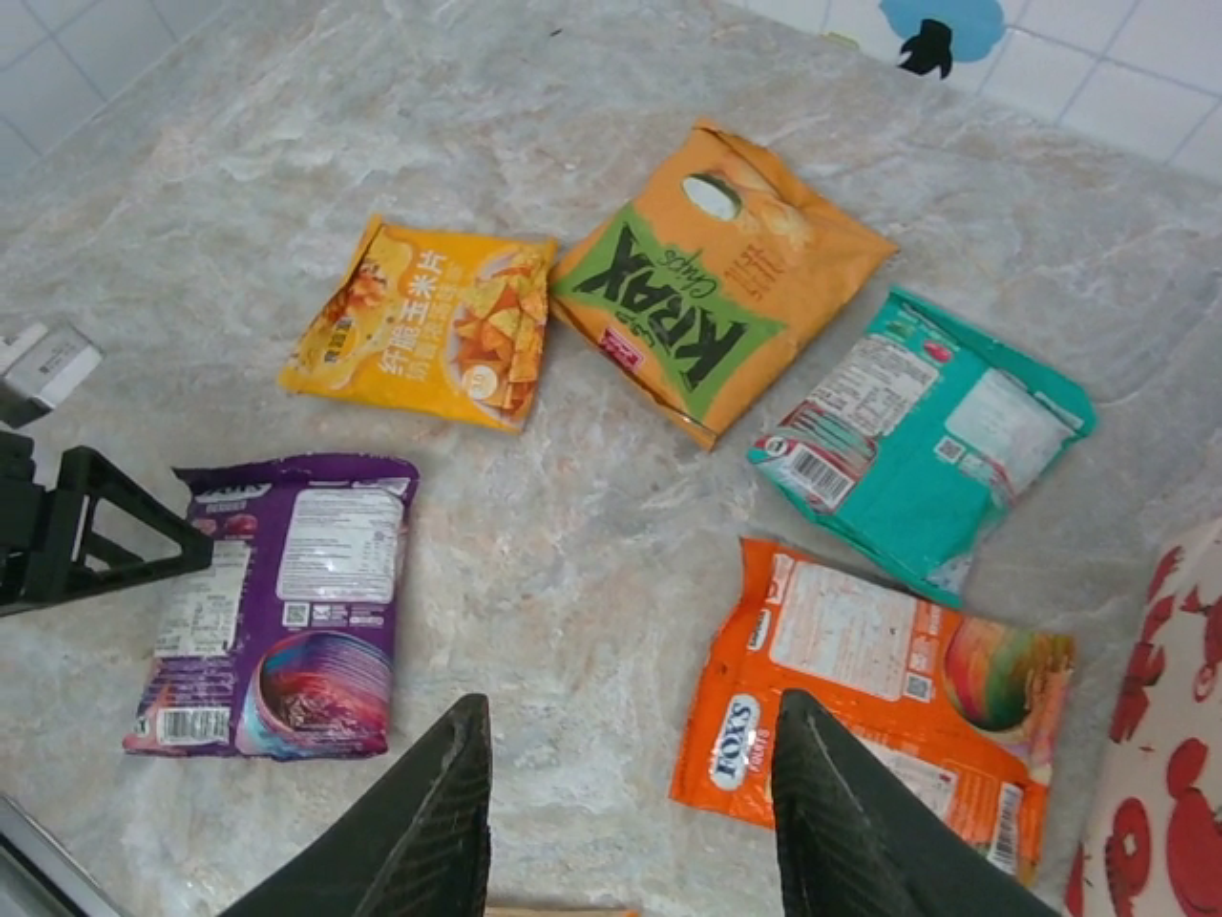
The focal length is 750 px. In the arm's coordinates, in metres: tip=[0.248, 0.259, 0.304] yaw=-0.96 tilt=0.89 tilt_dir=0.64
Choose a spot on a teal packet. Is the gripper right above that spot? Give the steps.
Teal packet: at (913, 447)
Going straight down, the gripper lands at: (660, 786)
Error right in the picture ≈ 0.138 m
Error up in the picture ≈ 0.162 m
Picture right, in the arm's axes = (cos(yaw), sin(yaw)) = (cos(-0.96), sin(-0.96)) = (0.574, -0.819)
Picture up, in the arm's axes = (-sin(yaw), cos(yaw)) = (0.819, 0.574)
Move = error right * picture right + error up * picture up = 0.138 * (0.574, -0.819) + 0.162 * (0.819, 0.574) = (0.212, -0.020) m
Target = tip + move = (0.248, 0.259) + (0.212, -0.020) = (0.460, 0.239) m
Distance to move = sqrt(0.212^2 + (-0.020)^2) = 0.213 m
Lined up (within 0.02 m)? 0.213 >= 0.02, so no
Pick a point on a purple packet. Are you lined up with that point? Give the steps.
Purple packet: at (273, 658)
Going straight down, the gripper lands at: (660, 786)
Error right in the picture ≈ -0.189 m
Error up in the picture ≈ 0.058 m
Picture right, in the arm's axes = (cos(yaw), sin(yaw)) = (cos(-0.96), sin(-0.96)) = (0.574, -0.819)
Picture up, in the arm's axes = (-sin(yaw), cos(yaw)) = (0.819, 0.574)
Move = error right * picture right + error up * picture up = -0.189 * (0.574, -0.819) + 0.058 * (0.819, 0.574) = (-0.061, 0.188) m
Target = tip + move = (0.248, 0.259) + (-0.061, 0.188) = (0.187, 0.447) m
Distance to move = sqrt((-0.061)^2 + 0.188^2) = 0.198 m
Lined up (within 0.02 m)? 0.198 >= 0.02, so no
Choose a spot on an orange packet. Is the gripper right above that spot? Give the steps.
Orange packet: at (951, 696)
Going straight down, the gripper lands at: (660, 786)
Error right in the picture ≈ 0.136 m
Error up in the picture ≈ 0.036 m
Picture right, in the arm's axes = (cos(yaw), sin(yaw)) = (cos(-0.96), sin(-0.96)) = (0.574, -0.819)
Picture up, in the arm's axes = (-sin(yaw), cos(yaw)) = (0.819, 0.574)
Move = error right * picture right + error up * picture up = 0.136 * (0.574, -0.819) + 0.036 * (0.819, 0.574) = (0.108, -0.091) m
Target = tip + move = (0.248, 0.259) + (0.108, -0.091) = (0.356, 0.168) m
Distance to move = sqrt(0.108^2 + (-0.091)^2) = 0.141 m
Lined up (within 0.02 m)? 0.141 >= 0.02, so no
